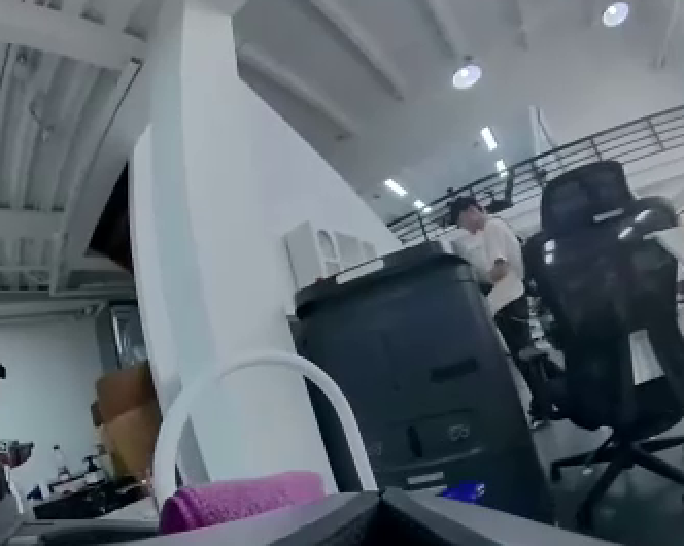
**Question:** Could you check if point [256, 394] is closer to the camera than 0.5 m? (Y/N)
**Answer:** N

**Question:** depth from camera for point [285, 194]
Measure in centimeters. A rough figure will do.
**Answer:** 257 cm

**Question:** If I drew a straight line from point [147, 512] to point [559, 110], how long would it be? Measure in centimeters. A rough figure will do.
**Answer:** 709 cm

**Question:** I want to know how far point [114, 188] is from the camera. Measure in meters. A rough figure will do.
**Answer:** 1.97 m

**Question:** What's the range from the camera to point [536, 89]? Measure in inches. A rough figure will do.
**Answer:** 189 in

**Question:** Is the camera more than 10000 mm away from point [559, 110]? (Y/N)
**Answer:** N

